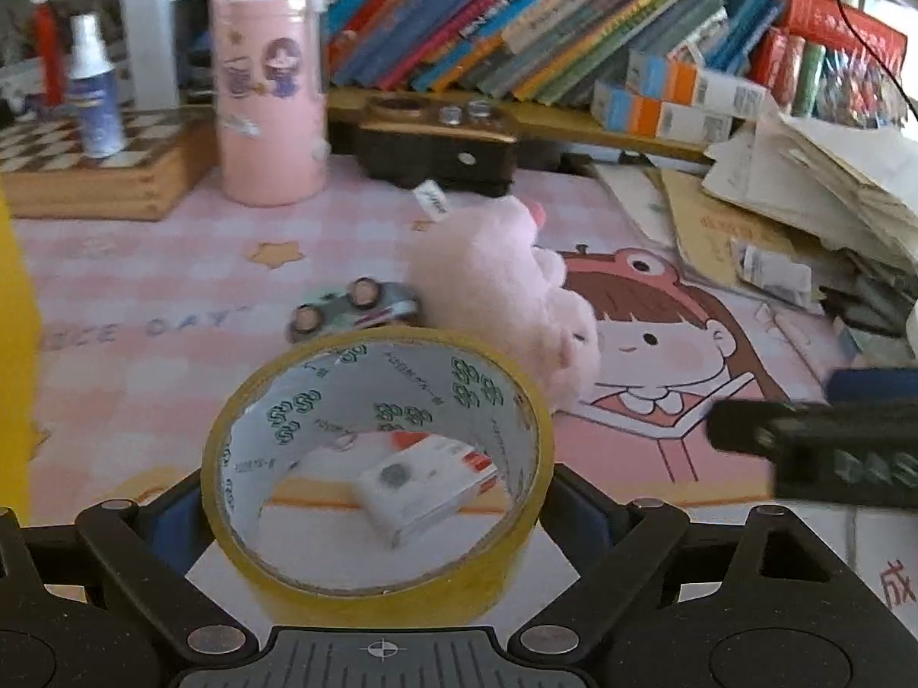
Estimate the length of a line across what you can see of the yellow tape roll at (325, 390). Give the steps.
True span ≈ 7.7 cm
Opposite edges: (201, 478), (550, 478)
Span in pixels = 550 − 201 = 349 px
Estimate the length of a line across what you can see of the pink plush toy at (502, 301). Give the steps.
True span ≈ 10.2 cm
Opposite edges: (456, 209), (556, 409)
Span in pixels = √((556 − 456)² + (409 − 209)²) = 224 px
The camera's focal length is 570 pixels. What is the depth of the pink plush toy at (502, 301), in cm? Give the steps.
Distance = focal length × true span ÷ span in pixels = 570 × 10.2 ÷ 224 = 26.0 cm
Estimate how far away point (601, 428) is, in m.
0.259
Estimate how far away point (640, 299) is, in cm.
34.5
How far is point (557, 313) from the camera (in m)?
0.243
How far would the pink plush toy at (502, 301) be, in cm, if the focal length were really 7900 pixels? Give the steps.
Distance = focal length × true span ÷ span in pixels = 7900 × 10.2 ÷ 224 = 359.7 cm
